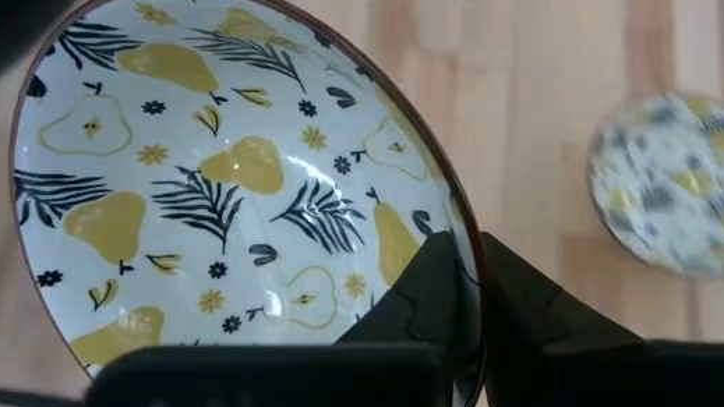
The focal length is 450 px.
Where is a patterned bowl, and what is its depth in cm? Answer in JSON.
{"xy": [685, 170], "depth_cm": 33.5}
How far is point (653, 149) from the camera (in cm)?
33.9
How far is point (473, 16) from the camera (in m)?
0.400
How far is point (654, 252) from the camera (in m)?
0.307
